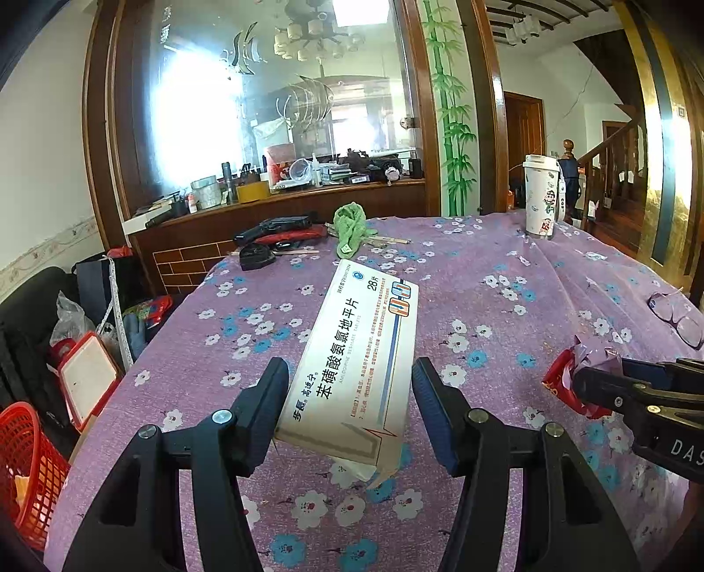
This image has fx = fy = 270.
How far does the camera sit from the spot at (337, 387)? The camera is 11 centimetres from the spot at (337, 387).
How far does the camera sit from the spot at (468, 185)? The camera is 89 centimetres from the spot at (468, 185).
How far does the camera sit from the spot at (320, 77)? The camera is 73 centimetres from the spot at (320, 77).
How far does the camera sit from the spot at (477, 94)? The camera is 69 centimetres from the spot at (477, 94).
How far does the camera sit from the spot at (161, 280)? The camera is 97 centimetres from the spot at (161, 280).
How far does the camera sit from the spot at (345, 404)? The camera is 10 centimetres from the spot at (345, 404).
